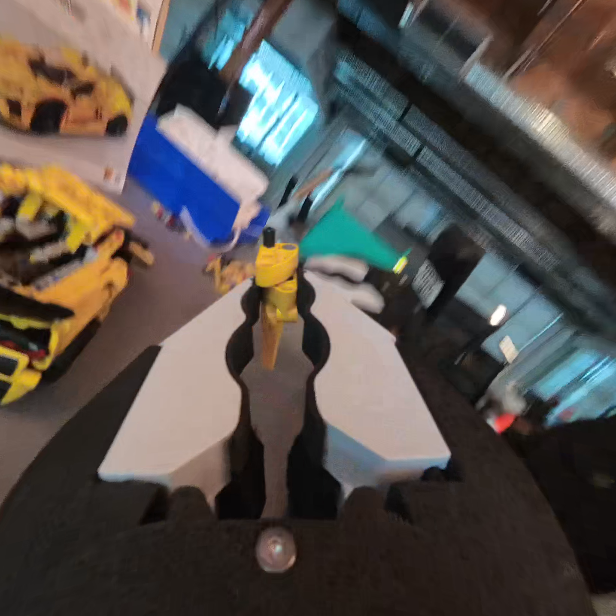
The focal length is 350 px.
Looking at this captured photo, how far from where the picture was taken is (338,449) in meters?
0.070

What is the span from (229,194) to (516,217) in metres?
5.528

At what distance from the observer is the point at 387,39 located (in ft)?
11.653

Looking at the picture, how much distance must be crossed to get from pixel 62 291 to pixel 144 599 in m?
0.170

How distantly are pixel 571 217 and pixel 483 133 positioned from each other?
157.5cm

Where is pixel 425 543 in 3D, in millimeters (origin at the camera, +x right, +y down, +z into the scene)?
(17, 34, 52)

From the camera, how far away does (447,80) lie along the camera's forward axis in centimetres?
341.0

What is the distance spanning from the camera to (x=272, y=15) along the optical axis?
3.975m

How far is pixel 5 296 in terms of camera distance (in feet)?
0.437

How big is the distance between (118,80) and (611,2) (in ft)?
12.713

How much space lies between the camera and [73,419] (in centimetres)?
6.9

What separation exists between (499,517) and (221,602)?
0.150 ft

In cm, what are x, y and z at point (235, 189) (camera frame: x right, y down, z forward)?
(-15.6, -24.6, 70.8)

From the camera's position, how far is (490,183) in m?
5.026

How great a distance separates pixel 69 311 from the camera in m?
0.152

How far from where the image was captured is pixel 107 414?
7.1cm

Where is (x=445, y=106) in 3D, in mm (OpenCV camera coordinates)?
(1824, -2749, 4883)
